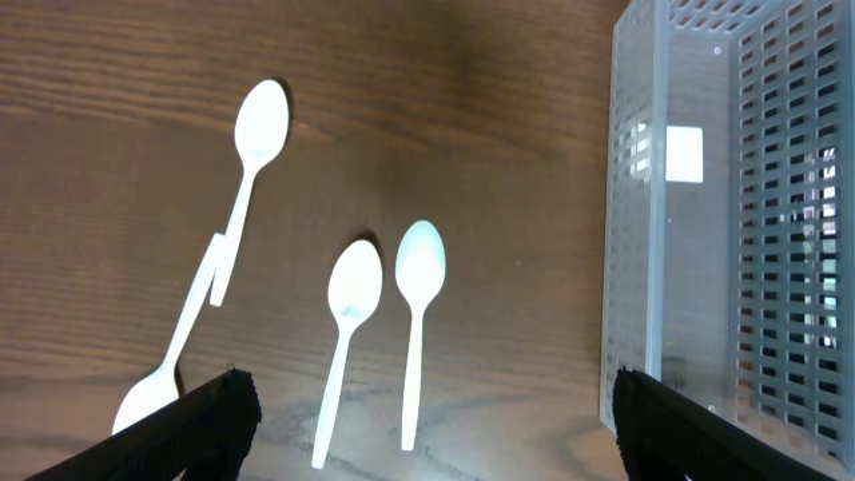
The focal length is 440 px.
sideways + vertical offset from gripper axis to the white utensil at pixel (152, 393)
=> The offset is 19.8 cm to the left and 16.1 cm down.
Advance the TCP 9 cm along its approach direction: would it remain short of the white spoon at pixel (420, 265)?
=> yes
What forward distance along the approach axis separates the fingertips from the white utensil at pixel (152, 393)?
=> Roughly 15.6 cm.
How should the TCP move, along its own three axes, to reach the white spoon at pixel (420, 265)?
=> The hand-frame displacement from the fingertips to the white spoon at pixel (420, 265) is 0.7 cm to the left, 8.7 cm down and 21.4 cm forward.
